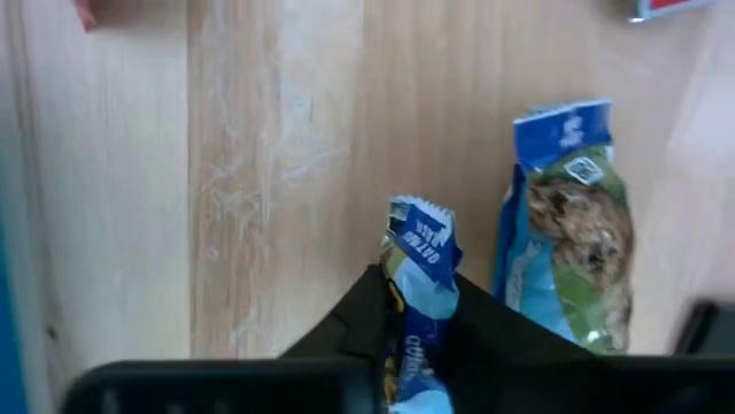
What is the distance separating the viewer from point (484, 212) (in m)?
0.112

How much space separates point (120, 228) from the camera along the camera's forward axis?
0.111 metres

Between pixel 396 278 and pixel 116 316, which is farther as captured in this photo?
pixel 116 316

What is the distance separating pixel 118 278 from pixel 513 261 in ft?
0.387

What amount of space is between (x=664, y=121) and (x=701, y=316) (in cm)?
6.7

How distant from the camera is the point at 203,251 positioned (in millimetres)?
114

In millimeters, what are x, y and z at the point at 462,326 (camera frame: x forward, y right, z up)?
(76, 19, -24)

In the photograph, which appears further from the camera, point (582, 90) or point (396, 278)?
point (582, 90)

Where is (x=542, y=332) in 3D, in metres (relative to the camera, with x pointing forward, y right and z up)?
(0.066, 0.031, -0.022)

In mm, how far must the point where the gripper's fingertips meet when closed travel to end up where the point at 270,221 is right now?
43

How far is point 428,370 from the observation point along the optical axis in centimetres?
8.1

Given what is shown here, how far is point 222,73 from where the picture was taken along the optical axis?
0.101 m

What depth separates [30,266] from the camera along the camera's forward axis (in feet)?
0.371

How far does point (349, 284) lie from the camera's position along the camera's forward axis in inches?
4.62

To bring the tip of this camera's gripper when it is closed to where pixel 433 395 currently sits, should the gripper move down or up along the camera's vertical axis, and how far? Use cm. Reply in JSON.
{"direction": "down", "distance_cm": 2.2}

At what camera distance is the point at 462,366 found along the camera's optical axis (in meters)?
0.077

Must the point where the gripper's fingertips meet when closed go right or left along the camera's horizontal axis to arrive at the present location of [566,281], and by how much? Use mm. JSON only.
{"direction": "right", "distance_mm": 37}

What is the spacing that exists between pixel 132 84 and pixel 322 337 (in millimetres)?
88

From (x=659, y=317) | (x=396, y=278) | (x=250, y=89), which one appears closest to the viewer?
(x=396, y=278)

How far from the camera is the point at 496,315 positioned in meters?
0.073

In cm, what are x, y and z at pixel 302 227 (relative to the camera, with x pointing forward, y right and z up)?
(11.2, -2.0, -0.5)

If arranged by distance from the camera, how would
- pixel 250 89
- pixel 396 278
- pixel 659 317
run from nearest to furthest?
pixel 396 278, pixel 250 89, pixel 659 317

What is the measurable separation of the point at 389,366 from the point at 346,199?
4.8 centimetres

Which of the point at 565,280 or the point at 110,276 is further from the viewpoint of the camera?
the point at 110,276

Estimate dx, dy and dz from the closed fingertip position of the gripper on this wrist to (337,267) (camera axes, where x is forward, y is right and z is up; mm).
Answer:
(6, -20, 2)

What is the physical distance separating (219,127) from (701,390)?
0.358 ft

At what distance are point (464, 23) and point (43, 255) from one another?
0.464 feet
